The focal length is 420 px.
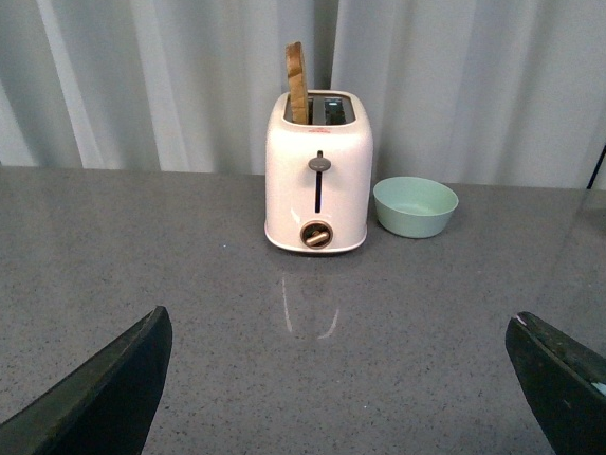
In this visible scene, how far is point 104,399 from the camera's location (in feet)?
0.233

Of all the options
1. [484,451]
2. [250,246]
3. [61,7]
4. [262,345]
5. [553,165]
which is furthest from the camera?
[553,165]

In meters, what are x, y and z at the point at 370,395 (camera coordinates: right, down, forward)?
(0.059, 0.147, 0.368)

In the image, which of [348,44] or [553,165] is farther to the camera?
[553,165]

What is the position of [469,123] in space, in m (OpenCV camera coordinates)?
(0.276, -0.173, 0.706)

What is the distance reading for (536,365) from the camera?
3.48 inches

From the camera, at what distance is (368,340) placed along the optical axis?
1.398 feet

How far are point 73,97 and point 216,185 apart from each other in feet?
0.895

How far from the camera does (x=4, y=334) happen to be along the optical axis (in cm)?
42.1

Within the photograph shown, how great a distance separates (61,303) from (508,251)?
22.22 inches

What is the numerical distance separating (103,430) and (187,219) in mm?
582

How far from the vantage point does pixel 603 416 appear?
0.072m

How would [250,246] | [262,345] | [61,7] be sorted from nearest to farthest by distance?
[262,345] → [250,246] → [61,7]

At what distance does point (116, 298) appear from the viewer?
18.58 inches

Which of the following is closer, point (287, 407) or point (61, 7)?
point (287, 407)

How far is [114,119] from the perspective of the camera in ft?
2.425

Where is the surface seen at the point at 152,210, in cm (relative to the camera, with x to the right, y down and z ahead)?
(-23.5, -2.7, 65.7)

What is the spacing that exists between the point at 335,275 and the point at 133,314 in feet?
0.774

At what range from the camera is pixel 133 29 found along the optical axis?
0.649 metres

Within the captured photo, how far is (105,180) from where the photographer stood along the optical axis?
75.5 centimetres

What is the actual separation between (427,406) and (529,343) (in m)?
0.303

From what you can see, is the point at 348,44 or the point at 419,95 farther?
the point at 419,95

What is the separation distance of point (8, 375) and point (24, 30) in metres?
0.558
